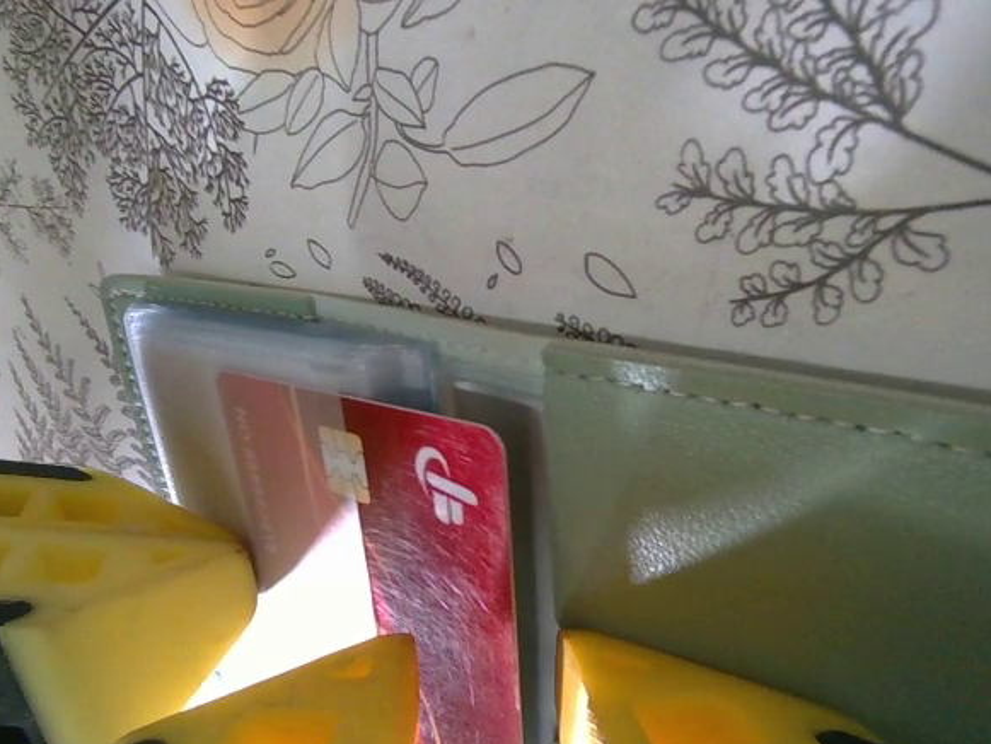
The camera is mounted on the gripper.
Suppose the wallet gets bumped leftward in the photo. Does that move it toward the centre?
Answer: yes
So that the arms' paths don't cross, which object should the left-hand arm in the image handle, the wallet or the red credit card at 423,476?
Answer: the red credit card
